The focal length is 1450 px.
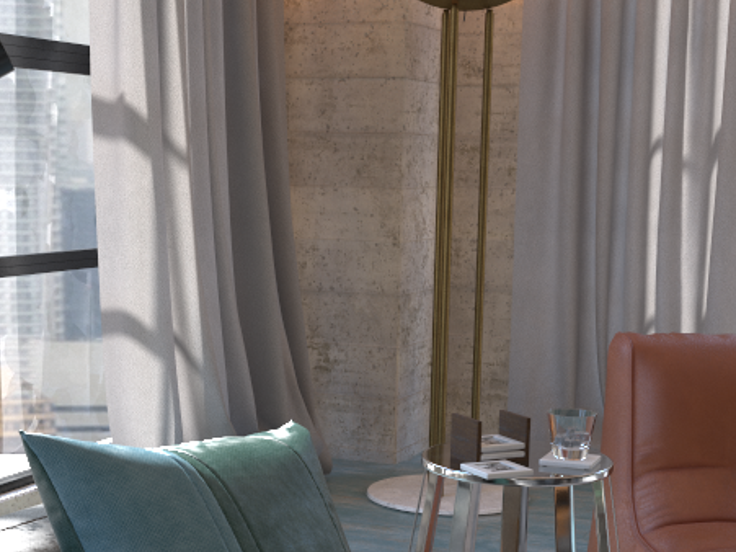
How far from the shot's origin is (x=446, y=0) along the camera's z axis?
4757 millimetres

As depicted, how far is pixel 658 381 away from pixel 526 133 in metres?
2.37

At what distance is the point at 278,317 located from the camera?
491cm

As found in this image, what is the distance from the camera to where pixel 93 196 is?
4.61m

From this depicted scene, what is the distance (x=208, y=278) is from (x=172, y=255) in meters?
0.18

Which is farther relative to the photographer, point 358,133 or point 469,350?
point 469,350

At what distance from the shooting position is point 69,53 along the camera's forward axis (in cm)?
444

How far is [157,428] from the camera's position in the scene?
4.51m

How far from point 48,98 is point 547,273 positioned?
2.09 m

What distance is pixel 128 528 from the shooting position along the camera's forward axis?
1.66 meters

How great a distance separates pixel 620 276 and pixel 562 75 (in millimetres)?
789

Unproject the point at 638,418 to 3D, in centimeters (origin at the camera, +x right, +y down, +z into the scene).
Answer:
(63, 33, 336)

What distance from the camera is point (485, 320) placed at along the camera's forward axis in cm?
588

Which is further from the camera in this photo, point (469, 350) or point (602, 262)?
point (469, 350)

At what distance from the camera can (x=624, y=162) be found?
5475 millimetres

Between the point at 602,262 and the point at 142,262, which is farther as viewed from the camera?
the point at 602,262

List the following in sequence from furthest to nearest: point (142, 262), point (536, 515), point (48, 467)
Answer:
point (536, 515)
point (142, 262)
point (48, 467)

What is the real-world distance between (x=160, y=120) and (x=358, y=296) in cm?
135

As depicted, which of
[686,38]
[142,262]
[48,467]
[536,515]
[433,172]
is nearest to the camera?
[48,467]

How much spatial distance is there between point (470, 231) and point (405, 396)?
761 mm

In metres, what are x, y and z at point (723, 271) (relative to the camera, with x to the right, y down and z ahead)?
(1.27, -0.01, 5.18)

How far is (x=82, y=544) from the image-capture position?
166 centimetres

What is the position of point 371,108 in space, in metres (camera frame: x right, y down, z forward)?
(0.01, -0.62, 5.45)
